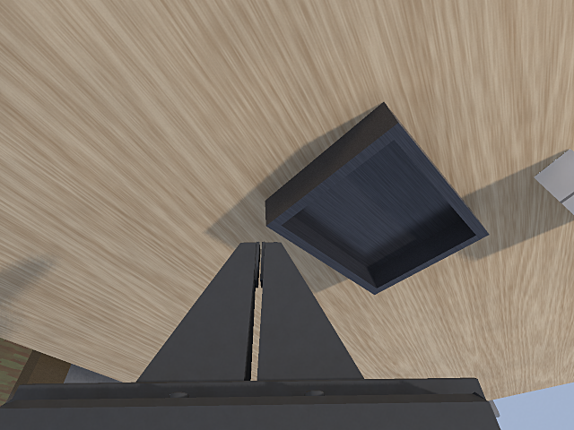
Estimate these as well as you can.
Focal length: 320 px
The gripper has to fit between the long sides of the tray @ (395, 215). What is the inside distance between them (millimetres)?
Approx. 89 millimetres

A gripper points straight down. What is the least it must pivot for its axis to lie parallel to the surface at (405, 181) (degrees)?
Approx. 90 degrees

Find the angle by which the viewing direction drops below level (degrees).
Approx. 47 degrees

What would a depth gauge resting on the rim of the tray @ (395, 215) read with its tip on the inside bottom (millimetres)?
Approx. 19 millimetres

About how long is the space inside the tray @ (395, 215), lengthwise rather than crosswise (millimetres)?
Approx. 118 millimetres

